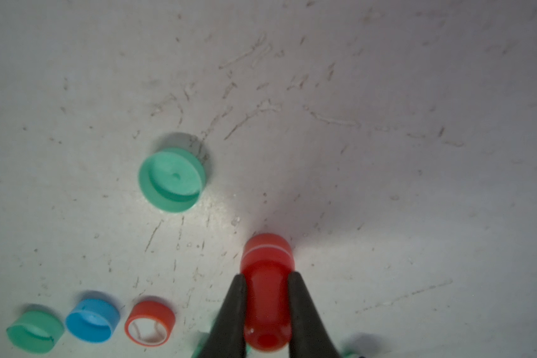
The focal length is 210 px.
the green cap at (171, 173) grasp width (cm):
3
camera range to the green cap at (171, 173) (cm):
9
